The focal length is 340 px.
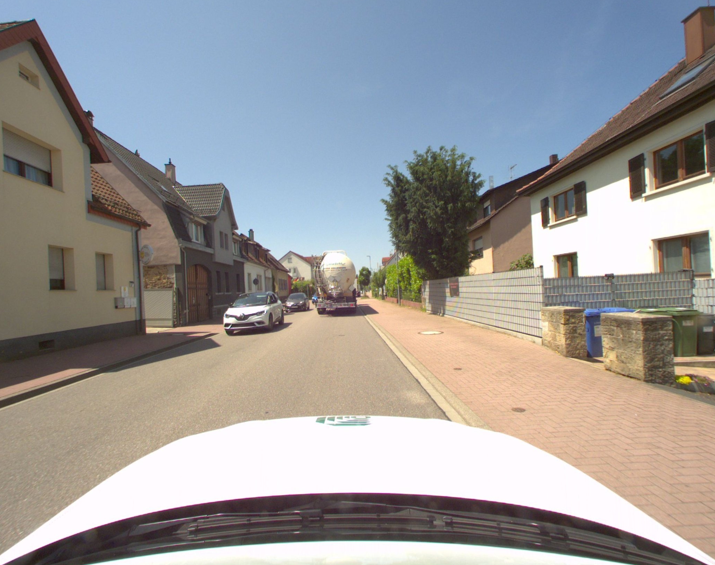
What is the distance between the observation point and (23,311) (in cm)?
841

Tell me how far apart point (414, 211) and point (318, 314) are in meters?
9.93

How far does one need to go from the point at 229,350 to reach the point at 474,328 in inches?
298

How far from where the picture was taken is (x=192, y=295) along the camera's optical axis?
1933 centimetres

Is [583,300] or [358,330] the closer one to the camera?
[583,300]

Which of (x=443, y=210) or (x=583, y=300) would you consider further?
(x=443, y=210)

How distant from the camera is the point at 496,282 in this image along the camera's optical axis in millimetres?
10357

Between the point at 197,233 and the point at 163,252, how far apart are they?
3.69 meters

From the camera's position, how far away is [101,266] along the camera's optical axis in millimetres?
11912

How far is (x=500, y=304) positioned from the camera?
33.3 ft

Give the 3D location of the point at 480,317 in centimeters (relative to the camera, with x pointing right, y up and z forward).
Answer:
(413, -117, 1167)

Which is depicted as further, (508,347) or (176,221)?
(176,221)

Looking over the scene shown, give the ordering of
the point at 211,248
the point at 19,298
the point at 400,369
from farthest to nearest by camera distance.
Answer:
1. the point at 211,248
2. the point at 19,298
3. the point at 400,369

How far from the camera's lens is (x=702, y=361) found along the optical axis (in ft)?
25.2

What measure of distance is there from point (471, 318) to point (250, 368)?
8.62 metres

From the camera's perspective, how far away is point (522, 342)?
822cm

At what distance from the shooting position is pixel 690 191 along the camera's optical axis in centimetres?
986

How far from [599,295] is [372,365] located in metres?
6.17

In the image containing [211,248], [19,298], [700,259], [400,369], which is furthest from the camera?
[211,248]

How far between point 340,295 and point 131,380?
1393 centimetres

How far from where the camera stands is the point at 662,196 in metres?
10.7

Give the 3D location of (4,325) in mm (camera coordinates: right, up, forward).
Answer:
(-8811, -1058, 7892)

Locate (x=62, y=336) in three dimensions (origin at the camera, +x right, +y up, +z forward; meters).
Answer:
(-8.86, -1.60, 9.60)
